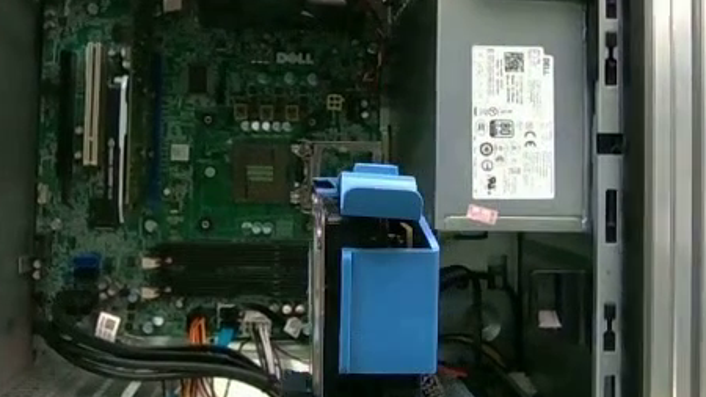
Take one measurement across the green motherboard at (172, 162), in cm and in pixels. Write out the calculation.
Real span ≈ 21.4 cm
Edges: (39, 157), (340, 169)
Apparent span = √((340 - 39)² + (169 - 157)²) = 301 px
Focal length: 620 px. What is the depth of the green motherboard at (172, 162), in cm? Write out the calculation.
Depth = focal length × real span / apparent span = 620 × 21.4 / 301 = 44.1 cm
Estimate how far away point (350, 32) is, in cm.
45.0
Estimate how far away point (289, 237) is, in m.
0.444
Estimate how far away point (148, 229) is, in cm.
43.9
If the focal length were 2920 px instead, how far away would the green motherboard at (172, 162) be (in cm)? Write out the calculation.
Depth = focal length × real span / apparent span = 2920 × 21.4 / 301 = 207.6 cm
